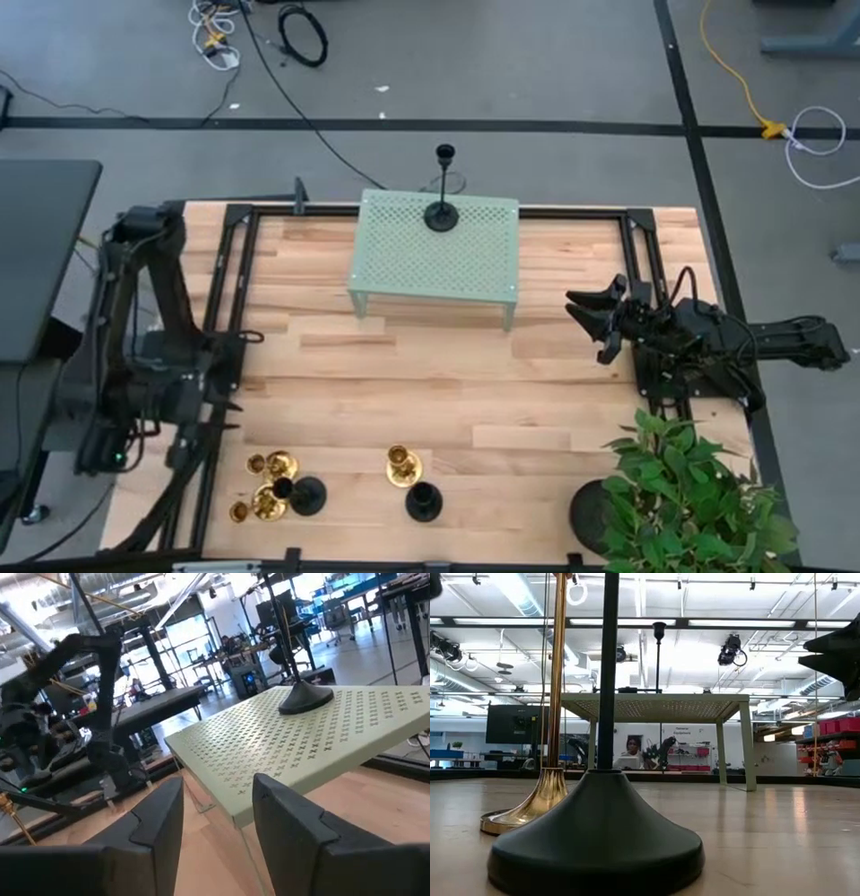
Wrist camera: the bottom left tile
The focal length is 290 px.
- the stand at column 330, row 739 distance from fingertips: 184 millimetres.
